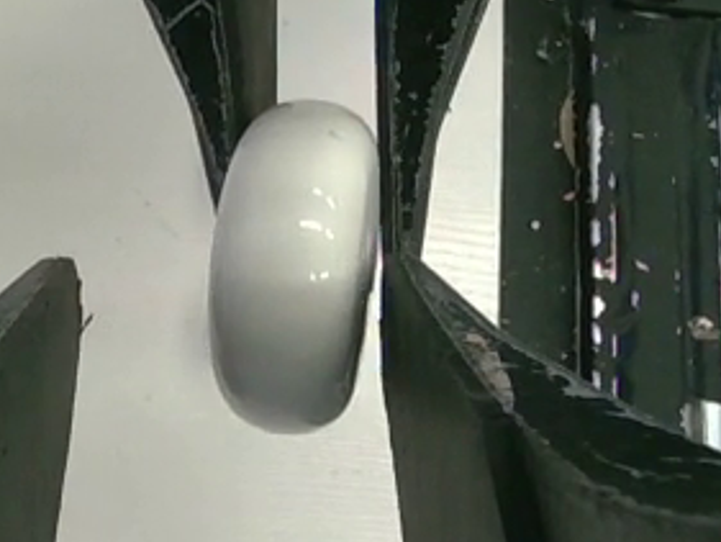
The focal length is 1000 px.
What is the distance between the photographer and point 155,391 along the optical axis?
17.05 inches

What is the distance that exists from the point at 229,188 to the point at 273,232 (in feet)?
0.039

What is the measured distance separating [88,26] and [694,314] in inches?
12.13

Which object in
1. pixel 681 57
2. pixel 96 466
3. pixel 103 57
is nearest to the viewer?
pixel 96 466

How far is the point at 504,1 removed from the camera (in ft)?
1.639

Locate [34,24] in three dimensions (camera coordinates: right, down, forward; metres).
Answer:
(-0.155, -0.117, 0.454)

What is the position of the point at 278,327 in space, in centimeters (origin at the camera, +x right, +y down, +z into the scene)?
(-1.1, 0.7, 12.9)

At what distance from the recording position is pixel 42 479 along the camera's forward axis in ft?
0.388

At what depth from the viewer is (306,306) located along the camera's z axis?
0.129 m

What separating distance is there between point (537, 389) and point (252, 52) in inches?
3.21

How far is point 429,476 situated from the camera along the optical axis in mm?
114

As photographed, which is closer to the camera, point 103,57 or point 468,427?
point 468,427

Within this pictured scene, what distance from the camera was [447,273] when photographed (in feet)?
1.523

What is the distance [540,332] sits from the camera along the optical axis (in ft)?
1.533

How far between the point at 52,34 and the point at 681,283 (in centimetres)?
31.2

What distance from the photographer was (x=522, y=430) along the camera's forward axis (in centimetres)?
8.7

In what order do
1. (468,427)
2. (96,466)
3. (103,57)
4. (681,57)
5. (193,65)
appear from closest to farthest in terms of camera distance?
(468,427)
(193,65)
(96,466)
(103,57)
(681,57)

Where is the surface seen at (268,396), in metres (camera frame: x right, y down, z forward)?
(-0.013, 0.016, 0.135)

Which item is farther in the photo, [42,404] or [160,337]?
[160,337]

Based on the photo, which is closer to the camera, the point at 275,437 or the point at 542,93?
the point at 275,437

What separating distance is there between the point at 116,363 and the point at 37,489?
12.73 inches

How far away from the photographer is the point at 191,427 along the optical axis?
0.433 meters

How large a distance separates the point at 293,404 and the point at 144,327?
1.025 ft
